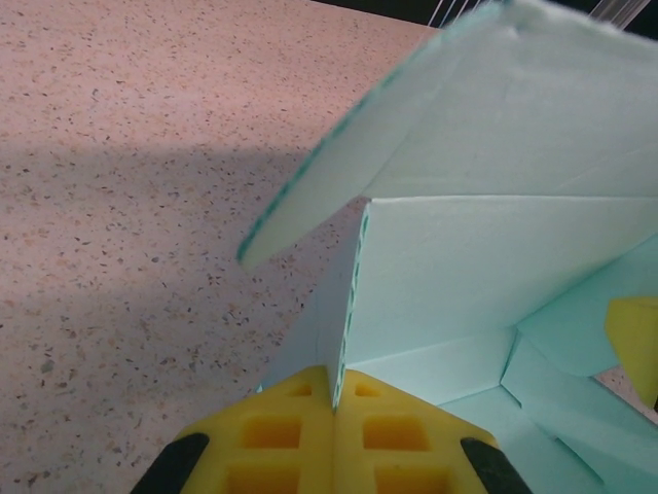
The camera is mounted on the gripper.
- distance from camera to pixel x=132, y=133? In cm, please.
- 23.6 centimeters.
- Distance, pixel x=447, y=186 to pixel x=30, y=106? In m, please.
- 0.247 meters.
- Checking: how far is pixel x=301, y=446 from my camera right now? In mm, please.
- 61 millimeters.
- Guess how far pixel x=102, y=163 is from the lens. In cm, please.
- 21.7 centimeters.
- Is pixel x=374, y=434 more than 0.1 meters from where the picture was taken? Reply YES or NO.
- NO.
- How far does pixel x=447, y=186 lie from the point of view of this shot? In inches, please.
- 3.2 inches.
